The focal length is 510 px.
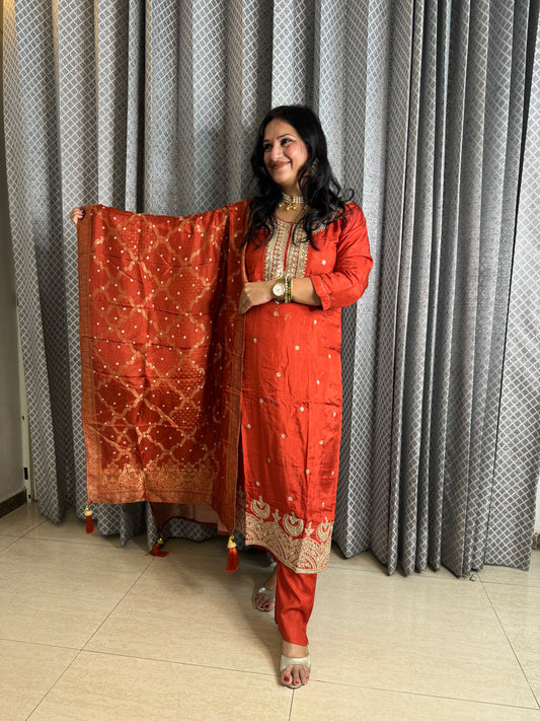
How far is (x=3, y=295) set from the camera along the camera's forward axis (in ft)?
7.90

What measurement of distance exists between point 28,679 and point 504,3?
2621mm

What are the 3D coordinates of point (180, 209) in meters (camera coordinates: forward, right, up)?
(2.04, -0.35, 0.60)

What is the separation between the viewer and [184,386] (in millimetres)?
1808

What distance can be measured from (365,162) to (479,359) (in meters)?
0.85

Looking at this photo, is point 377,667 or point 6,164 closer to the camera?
point 377,667

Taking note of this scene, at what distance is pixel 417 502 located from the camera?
78.2 inches

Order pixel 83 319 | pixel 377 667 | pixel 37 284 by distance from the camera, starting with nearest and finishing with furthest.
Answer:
pixel 377 667 → pixel 83 319 → pixel 37 284

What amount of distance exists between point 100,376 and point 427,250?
125 centimetres

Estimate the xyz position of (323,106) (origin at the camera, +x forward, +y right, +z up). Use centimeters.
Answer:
(187, 20, 93)

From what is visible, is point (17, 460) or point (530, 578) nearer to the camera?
point (530, 578)

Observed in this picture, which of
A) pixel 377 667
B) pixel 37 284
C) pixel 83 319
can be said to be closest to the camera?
pixel 377 667

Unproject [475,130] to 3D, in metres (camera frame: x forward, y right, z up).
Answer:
(1.84, 0.74, 0.83)

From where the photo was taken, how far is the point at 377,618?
1.72m

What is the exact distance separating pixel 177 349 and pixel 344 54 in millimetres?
1241

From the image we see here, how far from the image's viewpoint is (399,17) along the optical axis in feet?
5.94

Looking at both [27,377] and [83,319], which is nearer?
[83,319]

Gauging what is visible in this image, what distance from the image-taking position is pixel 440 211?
72.9 inches

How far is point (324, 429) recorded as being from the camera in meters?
1.50

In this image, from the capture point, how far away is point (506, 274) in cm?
195

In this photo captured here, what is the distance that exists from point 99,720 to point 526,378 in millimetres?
1763

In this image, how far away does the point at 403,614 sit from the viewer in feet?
5.72

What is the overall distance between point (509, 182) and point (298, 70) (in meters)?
0.89
